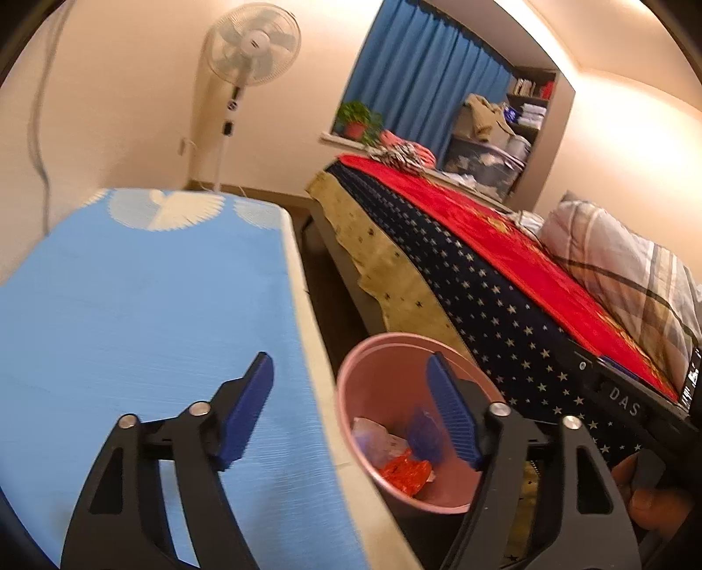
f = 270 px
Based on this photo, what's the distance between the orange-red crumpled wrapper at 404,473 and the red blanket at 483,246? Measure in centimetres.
Approximately 39 centimetres.

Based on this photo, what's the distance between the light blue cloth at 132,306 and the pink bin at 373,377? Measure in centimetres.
Approximately 33 centimetres.

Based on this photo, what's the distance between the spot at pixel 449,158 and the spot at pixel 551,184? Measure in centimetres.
Approximately 115 centimetres.

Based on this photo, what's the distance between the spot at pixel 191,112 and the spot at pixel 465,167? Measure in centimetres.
Approximately 221 centimetres.

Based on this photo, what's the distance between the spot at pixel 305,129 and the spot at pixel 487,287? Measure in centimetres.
Approximately 144 centimetres.

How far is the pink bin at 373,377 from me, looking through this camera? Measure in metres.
It's about 0.37 metres away.

